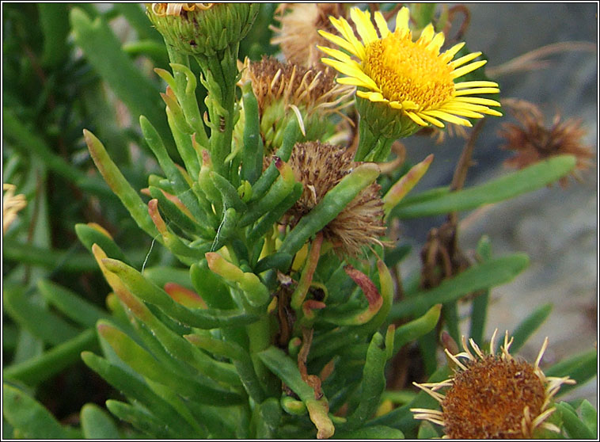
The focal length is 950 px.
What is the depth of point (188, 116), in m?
0.126
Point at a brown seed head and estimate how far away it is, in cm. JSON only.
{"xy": [324, 179], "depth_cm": 13.0}
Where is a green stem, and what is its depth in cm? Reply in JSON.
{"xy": [222, 102], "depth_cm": 12.2}
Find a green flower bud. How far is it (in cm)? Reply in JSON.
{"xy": [203, 24], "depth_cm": 11.5}
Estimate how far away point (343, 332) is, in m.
0.142
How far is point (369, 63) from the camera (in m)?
0.129
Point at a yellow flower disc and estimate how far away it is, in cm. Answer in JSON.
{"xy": [408, 70], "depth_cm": 12.8}
